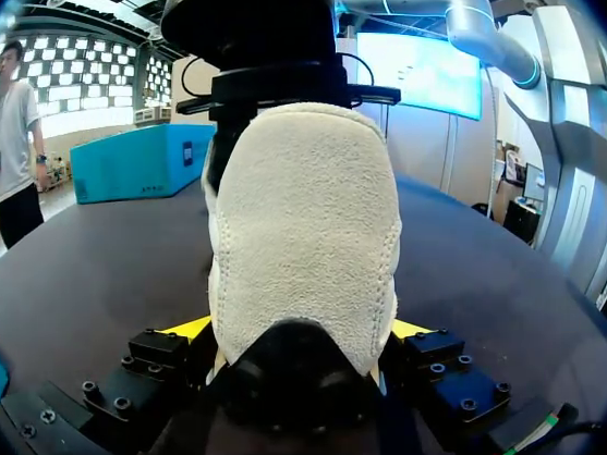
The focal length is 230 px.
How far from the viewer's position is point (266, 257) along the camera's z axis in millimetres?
68

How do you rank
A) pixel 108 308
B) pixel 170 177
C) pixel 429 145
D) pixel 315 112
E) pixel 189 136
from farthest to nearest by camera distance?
pixel 429 145 → pixel 189 136 → pixel 170 177 → pixel 108 308 → pixel 315 112

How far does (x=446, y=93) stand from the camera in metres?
1.31

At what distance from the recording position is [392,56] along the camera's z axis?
1367mm

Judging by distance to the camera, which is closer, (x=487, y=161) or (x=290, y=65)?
(x=290, y=65)

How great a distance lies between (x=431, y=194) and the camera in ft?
1.62

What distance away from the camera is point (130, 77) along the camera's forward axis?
338.8 cm

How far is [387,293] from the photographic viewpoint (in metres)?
0.07

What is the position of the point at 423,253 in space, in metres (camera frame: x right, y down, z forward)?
(0.136, 0.028, 0.236)

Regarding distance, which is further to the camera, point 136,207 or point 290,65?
point 136,207

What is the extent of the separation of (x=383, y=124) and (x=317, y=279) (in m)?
2.29

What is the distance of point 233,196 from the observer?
7.0cm

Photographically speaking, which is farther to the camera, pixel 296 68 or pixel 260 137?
pixel 296 68

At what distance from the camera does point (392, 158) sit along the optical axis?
2154mm

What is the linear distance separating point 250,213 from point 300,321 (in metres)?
0.04

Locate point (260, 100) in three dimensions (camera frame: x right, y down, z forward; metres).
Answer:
(-0.023, -0.070, 0.112)

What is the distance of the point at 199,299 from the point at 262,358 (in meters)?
0.12

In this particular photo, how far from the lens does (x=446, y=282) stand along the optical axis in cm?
18.4

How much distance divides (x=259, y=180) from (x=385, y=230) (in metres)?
0.04

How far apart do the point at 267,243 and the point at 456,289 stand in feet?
0.63

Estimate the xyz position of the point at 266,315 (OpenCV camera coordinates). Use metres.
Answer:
(-0.011, 0.027, 0.067)

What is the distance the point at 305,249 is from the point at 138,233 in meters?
0.28

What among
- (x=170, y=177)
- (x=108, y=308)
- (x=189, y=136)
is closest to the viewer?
(x=108, y=308)
